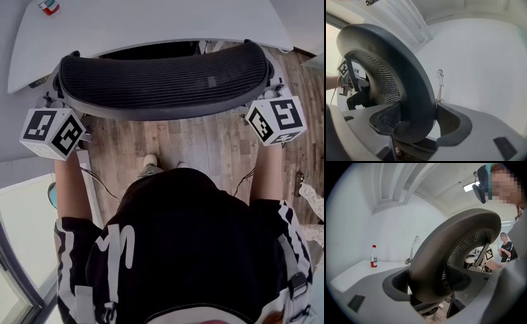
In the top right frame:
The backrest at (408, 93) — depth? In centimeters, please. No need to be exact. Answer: It's roughly 7 centimeters from the lens.
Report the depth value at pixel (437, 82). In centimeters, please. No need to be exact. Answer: That's 87 centimeters.
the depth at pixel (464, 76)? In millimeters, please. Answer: The camera is 720 millimeters from pixel (464, 76).
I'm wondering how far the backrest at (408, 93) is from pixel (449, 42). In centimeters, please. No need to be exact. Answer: Straight line: 110 centimeters.
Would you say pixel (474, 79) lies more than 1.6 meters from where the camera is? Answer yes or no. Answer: no
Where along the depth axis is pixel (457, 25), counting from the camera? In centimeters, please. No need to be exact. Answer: 82 centimeters, roughly.
